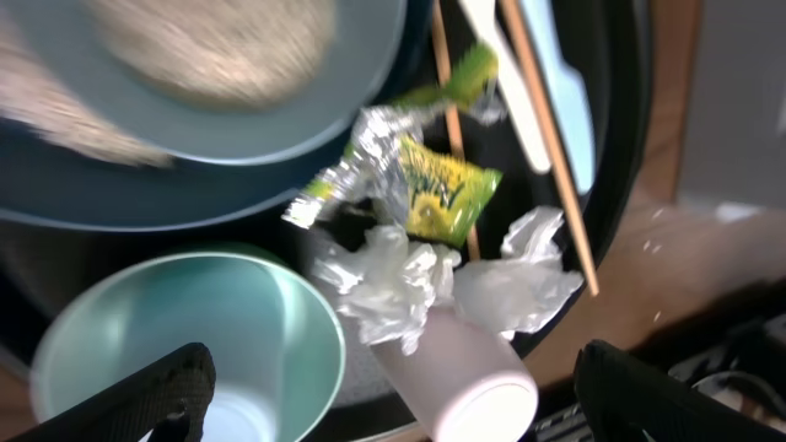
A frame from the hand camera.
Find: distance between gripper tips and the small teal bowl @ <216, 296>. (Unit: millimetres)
Roughly 109 mm.
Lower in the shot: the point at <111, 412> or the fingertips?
The point at <111, 412> is lower in the shot.
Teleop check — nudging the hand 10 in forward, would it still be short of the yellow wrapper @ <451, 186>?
No.
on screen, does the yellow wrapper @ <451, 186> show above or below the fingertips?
The yellow wrapper @ <451, 186> appears above the fingertips in the photo.
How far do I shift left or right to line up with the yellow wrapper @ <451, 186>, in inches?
Best guess: 1.2 in right.
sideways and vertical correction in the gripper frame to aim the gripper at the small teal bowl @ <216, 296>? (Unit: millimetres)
It's 77 mm left and 33 mm down.
